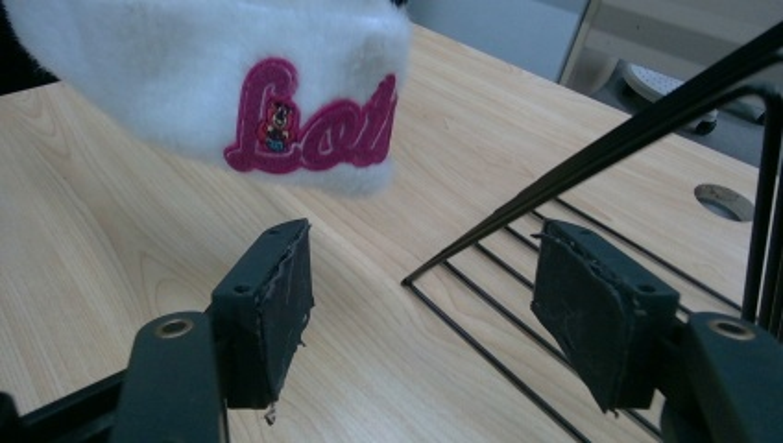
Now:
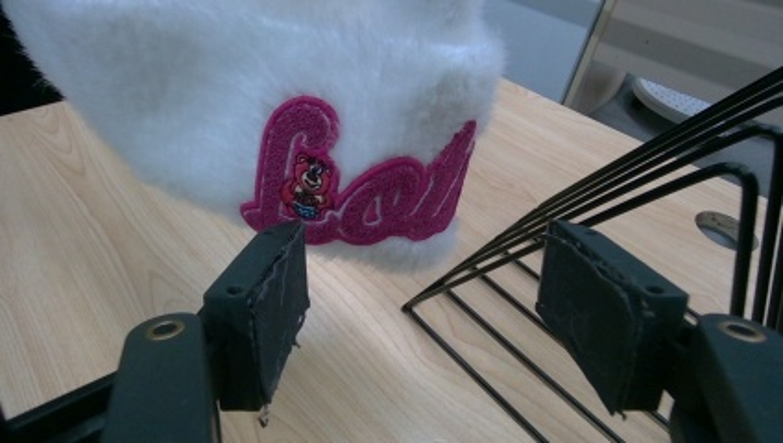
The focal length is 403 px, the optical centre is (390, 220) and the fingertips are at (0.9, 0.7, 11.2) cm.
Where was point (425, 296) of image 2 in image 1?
[423, 269]
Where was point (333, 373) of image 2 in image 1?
[332, 349]
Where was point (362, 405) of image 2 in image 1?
[363, 379]
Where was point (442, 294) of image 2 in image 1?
[439, 266]
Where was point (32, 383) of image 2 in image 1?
[19, 365]
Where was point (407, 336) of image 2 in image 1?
[407, 310]
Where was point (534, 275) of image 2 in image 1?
[532, 247]
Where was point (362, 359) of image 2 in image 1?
[362, 334]
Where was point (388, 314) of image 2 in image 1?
[387, 289]
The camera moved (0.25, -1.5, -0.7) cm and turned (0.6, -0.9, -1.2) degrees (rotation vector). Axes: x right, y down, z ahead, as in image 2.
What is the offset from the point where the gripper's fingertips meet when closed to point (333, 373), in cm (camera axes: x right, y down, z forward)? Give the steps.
In image 1: (332, 349)
Lens distortion: small
Without the rotation = (332, 349) rotated by (-0.6, 0.9, 1.2) degrees = (336, 352)
Parallax in y = 352 - 373 = -21 px
Pixels from centre = 352 - 220 = 132 px
Depth = (focal length * move down - pixels from centre * move ahead) / parallax = (403 * (-1.5) - 132 * (-0.7)) / (-21) = (-604.5 - (-92.4)) / (-21) = -512.1 / (-21) = 24.4 cm
Right of the camera = (x - centre x) * depth / focal length = (333 - 390) * 24.4 / 403 = -3.5 cm
Down from the camera = (y - centre y) * depth / focal length = (373 - 220) * 24.4 / 403 = 9.3 cm
Offset = (right, down, depth) - fingertips = (-3.5, 9.3, 24.4) - (0.9, 0.7, 11.2) = (-4.4, 8.6, 13.2) cm
Is that point where the fingertips would close? no
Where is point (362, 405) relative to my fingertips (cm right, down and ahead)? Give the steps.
In image 1: (363, 379)
Lens distortion: small
Without the rotation = (363, 379) rotated by (-0.6, 0.9, 1.2) degrees = (366, 383)
Parallax in y = 383 - 405 = -22 px
Pixels from centre = 383 - 220 = 163 px
Depth = (focal length * move down - pixels from centre * move ahead) / parallax = (403 * (-1.5) - 163 * (-0.7)) / (-22) = (-604.5 - (-114.1)) / (-22) = -490.4 / (-22) = 22.3 cm
Right of the camera = (x - centre x) * depth / focal length = (362 - 390) * 22.3 / 403 = -1.5 cm
Down from the camera = (y - centre y) * depth / focal length = (405 - 220) * 22.3 / 403 = 10.2 cm
Offset = (right, down, depth) - fingertips = (-1.5, 10.2, 22.3) - (0.9, 0.7, 11.2) = (-2.4, 9.5, 11.1) cm
Is that point where the fingertips would close? no
